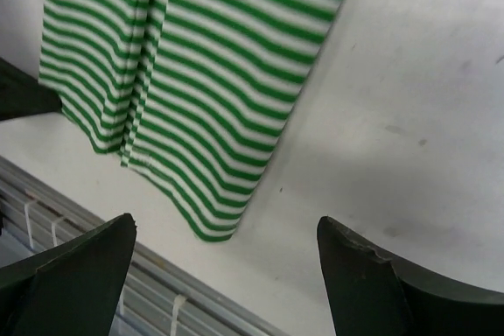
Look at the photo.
For the striped cloth located at (238, 43), what's the left/right correction for the gripper, in inches? Answer in JSON. Use signs: + is right. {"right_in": 0.2}
How far past the fingertips, in the pointing direction, is the striped cloth located at (238, 43), in inches? Answer in JSON. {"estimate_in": 3.5}
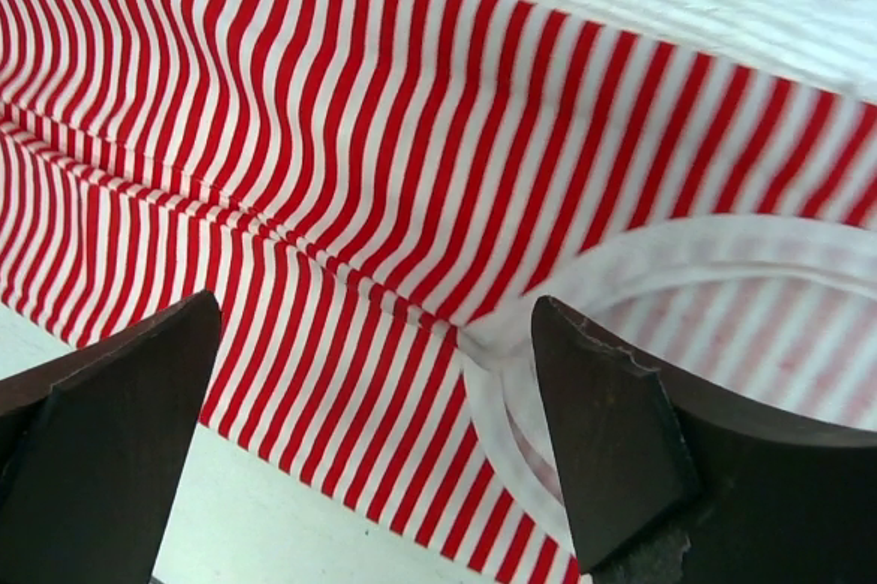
For the striped cloth located at (183, 95), what's the left/right correction for the gripper, in inches? Answer in JSON. Count right as positive. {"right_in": -3.0}
How far past the fingertips, in the pointing direction, is the striped cloth located at (183, 95), in inches? Answer in JSON. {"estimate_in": 4.1}
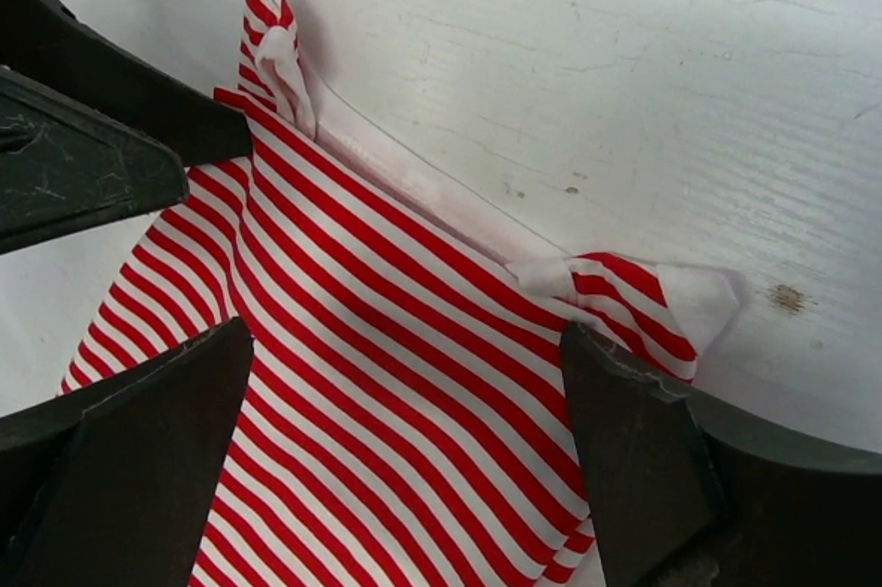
For the striped cloth located at (401, 483), what's the left/right correction for the gripper, in inches? Answer in JSON. Positive means right. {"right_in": -0.1}
